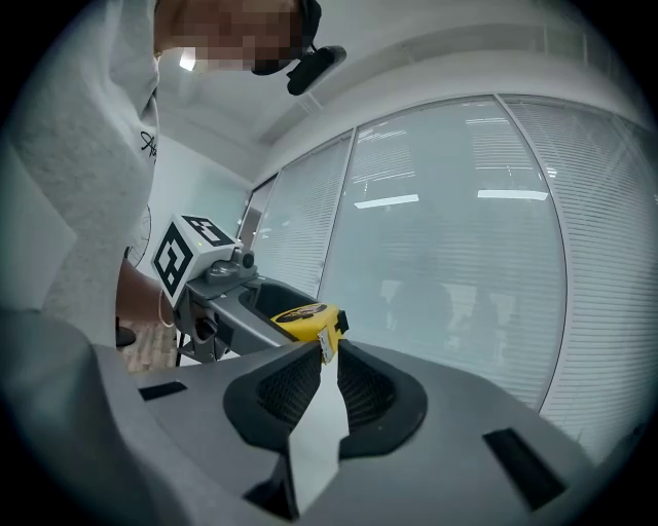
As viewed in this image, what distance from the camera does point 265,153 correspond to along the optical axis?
7.857 ft

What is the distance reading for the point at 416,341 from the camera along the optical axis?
497 millimetres

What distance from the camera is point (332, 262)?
2.725ft

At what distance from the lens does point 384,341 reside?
57.0 centimetres

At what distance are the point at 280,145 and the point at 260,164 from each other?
21.22 inches

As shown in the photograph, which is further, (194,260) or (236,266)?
(236,266)

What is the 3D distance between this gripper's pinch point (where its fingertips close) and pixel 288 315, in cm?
5.0

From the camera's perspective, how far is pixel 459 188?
1.678 ft

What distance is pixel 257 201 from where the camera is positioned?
2.075 metres

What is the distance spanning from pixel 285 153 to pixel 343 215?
1613mm

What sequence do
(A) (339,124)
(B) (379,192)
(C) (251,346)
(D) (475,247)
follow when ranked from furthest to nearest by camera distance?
(A) (339,124), (B) (379,192), (D) (475,247), (C) (251,346)

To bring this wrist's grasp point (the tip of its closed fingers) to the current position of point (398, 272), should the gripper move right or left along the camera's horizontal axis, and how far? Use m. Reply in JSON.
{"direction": "right", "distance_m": 0.284}

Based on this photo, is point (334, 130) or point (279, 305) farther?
point (334, 130)

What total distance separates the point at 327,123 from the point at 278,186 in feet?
2.864

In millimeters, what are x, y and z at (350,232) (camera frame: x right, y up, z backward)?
(102, 161, -810)

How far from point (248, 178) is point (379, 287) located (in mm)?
2711

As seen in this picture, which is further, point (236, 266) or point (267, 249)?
point (267, 249)

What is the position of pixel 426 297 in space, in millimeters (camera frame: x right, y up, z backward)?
(354, -128, -520)

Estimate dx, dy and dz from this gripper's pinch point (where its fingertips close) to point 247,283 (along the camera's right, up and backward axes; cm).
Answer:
(-8.8, 3.0, -5.7)

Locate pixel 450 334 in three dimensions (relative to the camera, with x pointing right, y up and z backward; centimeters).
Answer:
(41.4, -24.6, -43.2)

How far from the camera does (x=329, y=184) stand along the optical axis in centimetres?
102.8

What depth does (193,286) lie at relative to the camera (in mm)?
106

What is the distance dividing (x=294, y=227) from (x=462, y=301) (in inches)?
43.04

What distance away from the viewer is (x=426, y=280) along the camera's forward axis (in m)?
0.533

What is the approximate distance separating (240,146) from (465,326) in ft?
11.179

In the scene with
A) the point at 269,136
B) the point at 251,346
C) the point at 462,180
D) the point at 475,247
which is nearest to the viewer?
the point at 251,346

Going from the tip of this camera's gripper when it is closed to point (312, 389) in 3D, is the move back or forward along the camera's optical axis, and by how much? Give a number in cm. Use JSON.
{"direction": "back", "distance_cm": 2.1}
